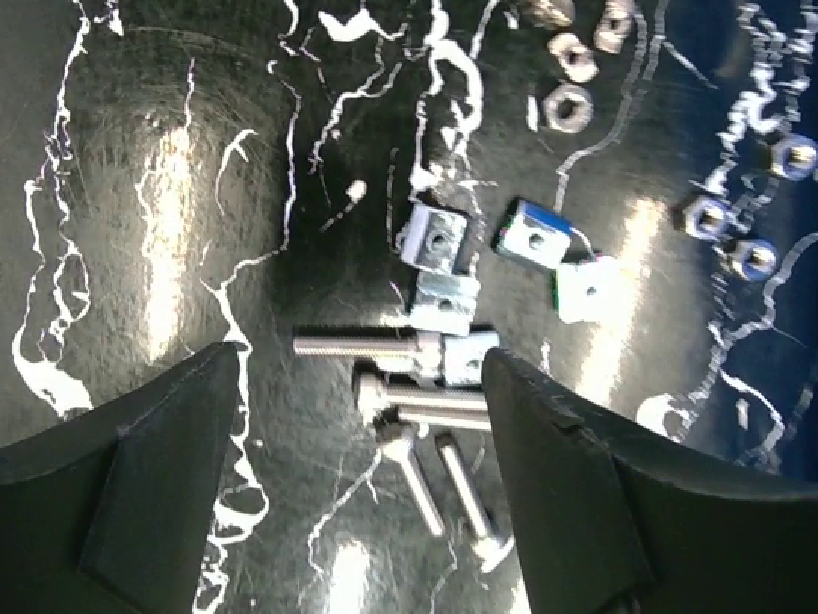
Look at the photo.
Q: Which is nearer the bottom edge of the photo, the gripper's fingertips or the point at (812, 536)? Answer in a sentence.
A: The point at (812, 536) is closer to the bottom edge than the gripper's fingertips.
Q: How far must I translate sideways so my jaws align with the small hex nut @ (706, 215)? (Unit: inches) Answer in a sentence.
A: The left-right offset of the small hex nut @ (706, 215) with respect to the end effector is 4.5 in right.
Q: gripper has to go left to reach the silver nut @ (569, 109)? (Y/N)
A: N
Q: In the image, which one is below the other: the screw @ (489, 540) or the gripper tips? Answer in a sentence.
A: The screw @ (489, 540) appears below the gripper tips in the image.
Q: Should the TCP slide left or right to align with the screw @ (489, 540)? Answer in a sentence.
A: To line up with the screw @ (489, 540), the gripper must shift right.
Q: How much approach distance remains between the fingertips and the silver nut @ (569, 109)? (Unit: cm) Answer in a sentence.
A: To be level with the silver nut @ (569, 109), the gripper must still advance 7.8 cm.
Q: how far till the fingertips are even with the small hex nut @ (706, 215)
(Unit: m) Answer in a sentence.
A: The forward distance from the fingertips along the tool axis to the small hex nut @ (706, 215) is 0.064 m.
